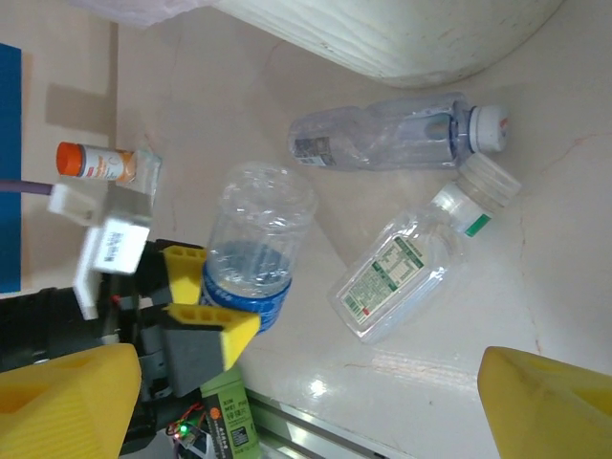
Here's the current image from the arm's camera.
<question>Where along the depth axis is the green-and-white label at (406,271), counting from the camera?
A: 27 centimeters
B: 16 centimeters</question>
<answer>A</answer>
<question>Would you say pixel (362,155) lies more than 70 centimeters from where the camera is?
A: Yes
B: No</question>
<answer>B</answer>
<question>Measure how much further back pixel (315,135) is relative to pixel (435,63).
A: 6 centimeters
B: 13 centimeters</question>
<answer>A</answer>
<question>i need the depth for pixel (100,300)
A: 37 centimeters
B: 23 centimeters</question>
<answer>B</answer>
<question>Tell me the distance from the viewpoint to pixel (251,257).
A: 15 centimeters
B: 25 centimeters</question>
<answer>B</answer>
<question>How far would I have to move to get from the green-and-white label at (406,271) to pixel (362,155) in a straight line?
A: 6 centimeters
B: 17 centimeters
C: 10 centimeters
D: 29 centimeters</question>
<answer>C</answer>
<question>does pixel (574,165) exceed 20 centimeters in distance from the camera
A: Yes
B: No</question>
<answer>A</answer>
